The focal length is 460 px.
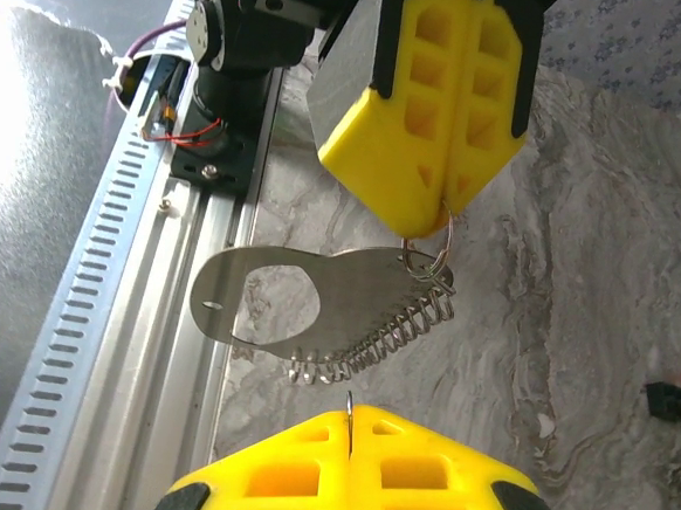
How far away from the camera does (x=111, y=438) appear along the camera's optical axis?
30.5cm

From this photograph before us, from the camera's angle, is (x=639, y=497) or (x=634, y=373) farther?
(x=634, y=373)

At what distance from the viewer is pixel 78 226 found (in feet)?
1.18

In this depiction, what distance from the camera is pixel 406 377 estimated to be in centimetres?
39.0

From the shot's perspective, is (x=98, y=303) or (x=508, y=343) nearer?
(x=98, y=303)

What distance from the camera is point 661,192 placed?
25.01 inches

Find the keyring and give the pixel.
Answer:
(433, 254)

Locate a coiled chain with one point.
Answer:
[378,335]

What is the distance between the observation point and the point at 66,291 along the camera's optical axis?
0.34 meters

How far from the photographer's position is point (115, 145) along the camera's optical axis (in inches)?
15.74

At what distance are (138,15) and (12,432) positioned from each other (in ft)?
1.32

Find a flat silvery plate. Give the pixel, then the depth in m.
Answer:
(267,296), 0.382 m

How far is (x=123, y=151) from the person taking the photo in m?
0.40

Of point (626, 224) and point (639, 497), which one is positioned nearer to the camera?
point (639, 497)

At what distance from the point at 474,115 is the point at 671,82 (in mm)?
857

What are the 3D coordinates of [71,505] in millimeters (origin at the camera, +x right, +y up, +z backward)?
(-167, -157, -282)

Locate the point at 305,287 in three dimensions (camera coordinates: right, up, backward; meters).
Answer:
(-0.030, -0.028, -0.398)

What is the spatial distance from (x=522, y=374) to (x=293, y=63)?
346mm

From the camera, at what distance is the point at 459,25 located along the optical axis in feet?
0.39

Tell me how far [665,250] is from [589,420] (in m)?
0.29
